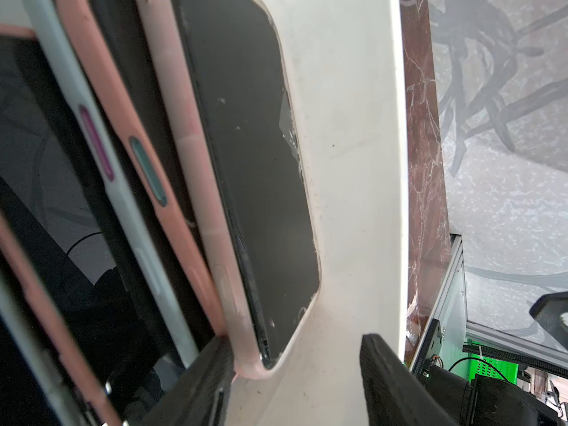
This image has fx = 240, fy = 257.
Which way is the box at (355, 147), left or right of the gripper jaws?
=> right
How far away along the pointing direction is the box at (355, 147) from the gripper fingertips in mm?
=> 71 mm
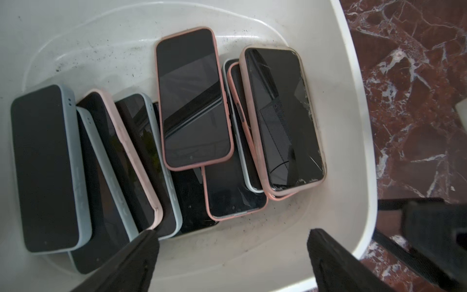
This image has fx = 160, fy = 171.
Which way is the cracked phone at (283, 119), left or right of the gripper jaws?
=> right
How far away along the pointing direction is the pink-cased phone at (193, 98) from the gripper fingertips in mm?
=> 116 mm
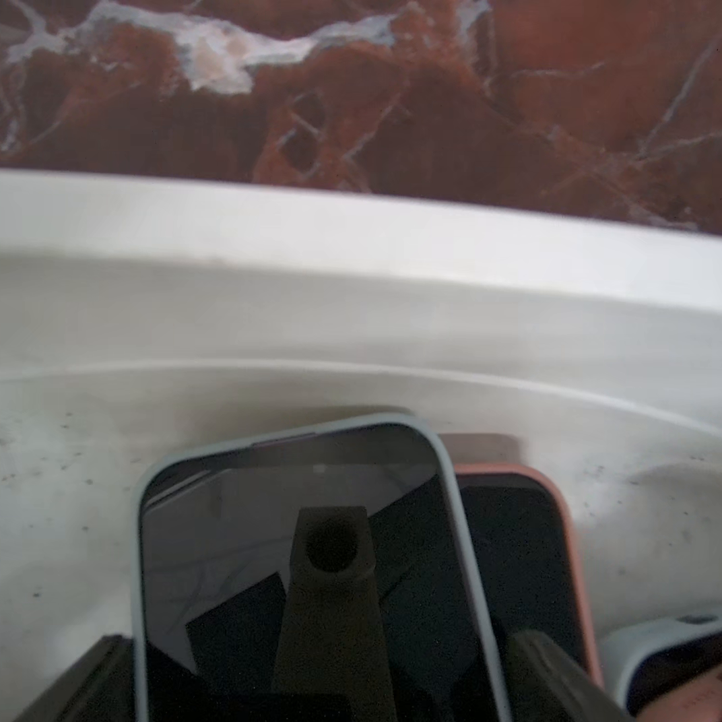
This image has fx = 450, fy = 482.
Which way is the pale-blue case at (209, 560), left or right of the gripper jaws?
=> left
How far away along the pointing direction is the pale-blue case at (209, 560) from the gripper fingertips in mm?
=> 9 mm
